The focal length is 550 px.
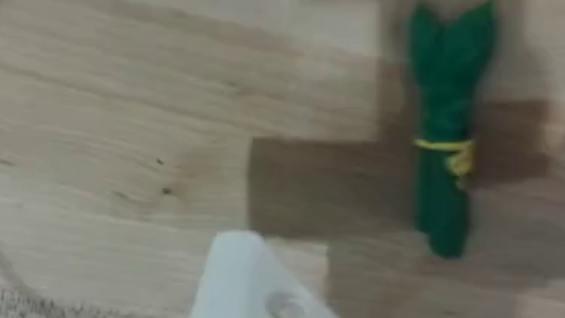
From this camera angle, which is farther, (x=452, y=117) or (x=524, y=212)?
(x=524, y=212)

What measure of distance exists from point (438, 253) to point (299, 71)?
3.15 inches

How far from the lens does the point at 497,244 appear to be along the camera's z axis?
19.5 cm

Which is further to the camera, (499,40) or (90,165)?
(90,165)

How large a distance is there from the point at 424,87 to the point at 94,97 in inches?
4.13

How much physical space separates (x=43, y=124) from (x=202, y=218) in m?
0.06

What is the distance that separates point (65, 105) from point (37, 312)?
0.08m

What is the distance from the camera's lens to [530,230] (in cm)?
19.3

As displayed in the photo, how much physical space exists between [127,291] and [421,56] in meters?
0.13

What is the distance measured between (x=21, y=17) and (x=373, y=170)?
0.12 meters

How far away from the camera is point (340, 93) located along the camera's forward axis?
0.18 meters

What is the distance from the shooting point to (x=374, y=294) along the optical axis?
205 millimetres

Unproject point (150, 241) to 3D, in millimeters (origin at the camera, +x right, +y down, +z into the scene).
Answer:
(-46, 29, 202)

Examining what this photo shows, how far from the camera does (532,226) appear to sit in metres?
0.19

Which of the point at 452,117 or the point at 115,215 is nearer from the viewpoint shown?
the point at 452,117

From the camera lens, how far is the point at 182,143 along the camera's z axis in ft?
0.62

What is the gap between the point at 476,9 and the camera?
0.16m

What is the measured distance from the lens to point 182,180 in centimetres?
19.4

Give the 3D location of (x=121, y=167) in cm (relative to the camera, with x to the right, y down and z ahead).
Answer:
(-5.3, 0.3, 19.3)

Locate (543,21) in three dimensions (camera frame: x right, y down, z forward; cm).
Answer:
(8.3, -4.4, 16.7)

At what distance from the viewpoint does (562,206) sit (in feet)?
0.62
